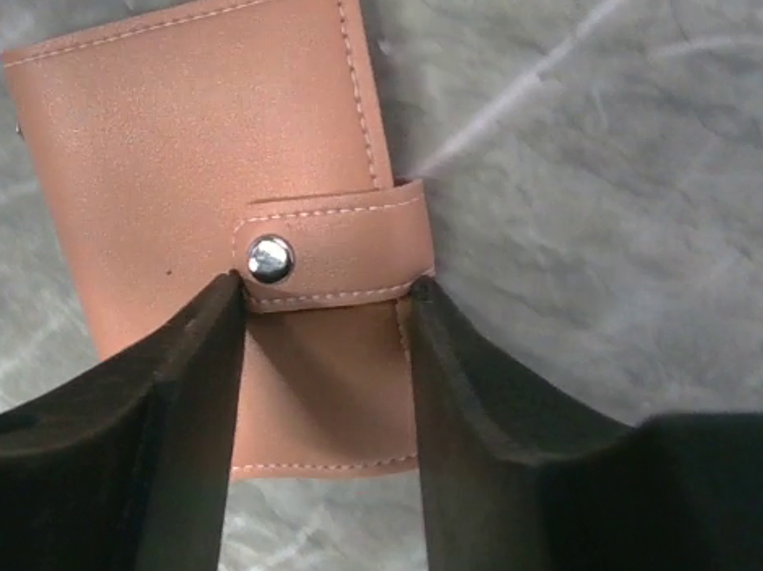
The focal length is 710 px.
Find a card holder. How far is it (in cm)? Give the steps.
Location: (200, 106)
Edges: (175, 8), (319, 476)
Apparent size = √((319 - 175)² + (476 - 8)²) = 490 px
Physical size ≈ 10.7 cm
Distance = focal length · physical size / apparent size = 710 · 10.7 / 490 = 15.5 cm
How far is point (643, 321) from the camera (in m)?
0.145
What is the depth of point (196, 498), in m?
0.097
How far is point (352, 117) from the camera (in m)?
0.137
